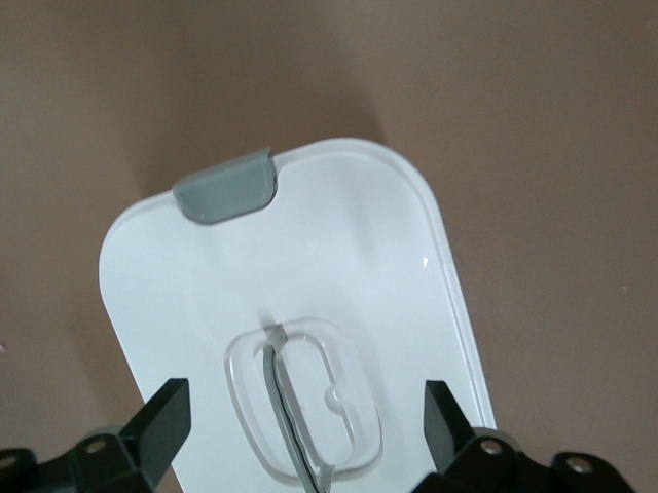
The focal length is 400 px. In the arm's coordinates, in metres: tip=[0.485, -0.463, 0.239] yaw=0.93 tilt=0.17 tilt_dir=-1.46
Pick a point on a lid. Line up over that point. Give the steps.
Lid: pixel (314, 302)
Where the gripper would land: (332, 323)
Gap right in the picture ≈ -0.011 m
Gap up in the picture ≈ 0.013 m
Picture right, in the arm's axes = (cos(yaw), sin(yaw)) = (cos(0.93), sin(0.93)) = (0.598, 0.802)
Picture up, in the arm's axes = (-sin(yaw), cos(yaw)) = (-0.802, 0.598)
Move = gap right * picture right + gap up * picture up = -0.011 * (0.598, 0.802) + 0.013 * (-0.802, 0.598) = (-0.017, -0.001) m
Target = tip + move = (0.485, -0.463) + (-0.017, -0.001) = (0.468, -0.464) m
Length of the move = sqrt((-0.017)^2 + (-0.001)^2) = 0.017 m
Lined up before moving (within 0.02 m)? 0.017 < 0.02, so yes
